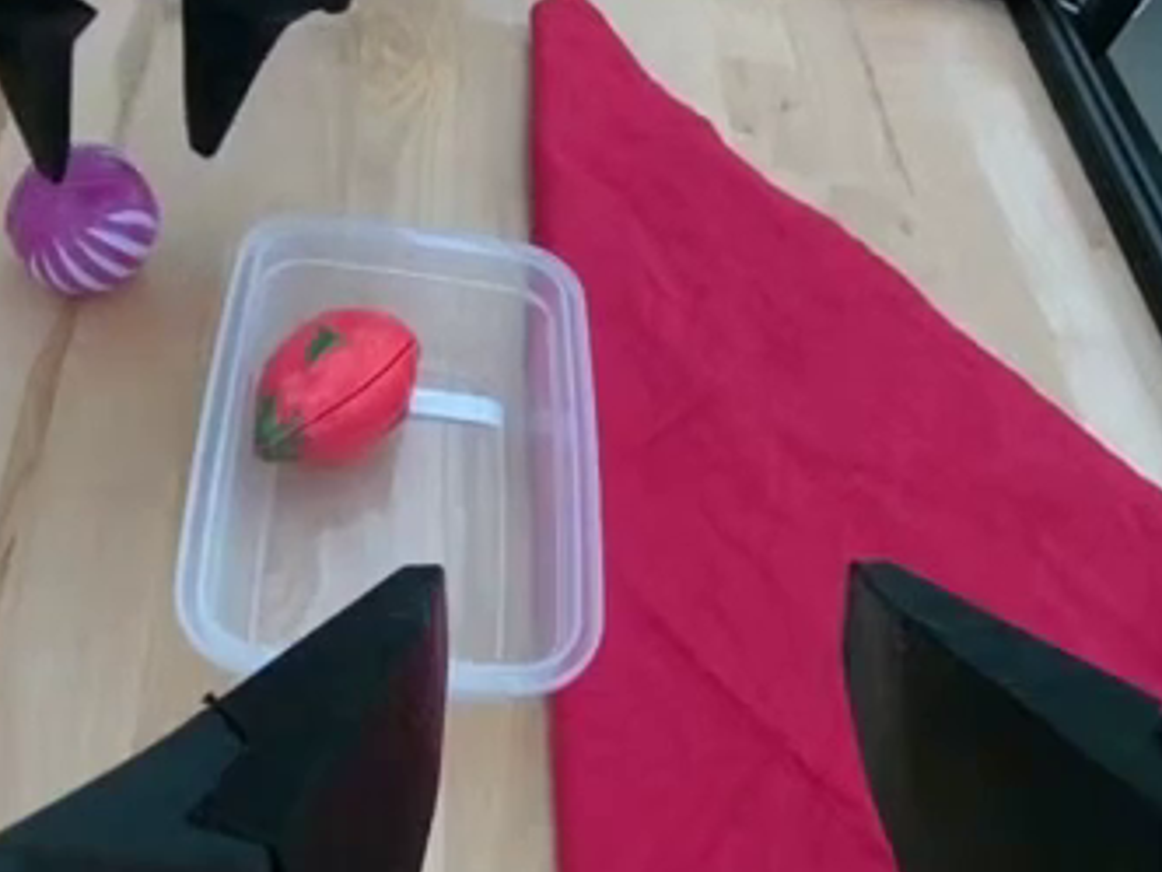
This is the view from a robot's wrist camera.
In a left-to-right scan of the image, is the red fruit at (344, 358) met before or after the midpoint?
Before.

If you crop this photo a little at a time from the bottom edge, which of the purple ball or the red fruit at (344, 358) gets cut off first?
The red fruit.

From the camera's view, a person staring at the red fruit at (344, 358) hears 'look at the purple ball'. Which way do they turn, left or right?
Left.

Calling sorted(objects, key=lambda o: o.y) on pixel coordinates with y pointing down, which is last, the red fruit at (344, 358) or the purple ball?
The red fruit.

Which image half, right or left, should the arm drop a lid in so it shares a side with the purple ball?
Left.

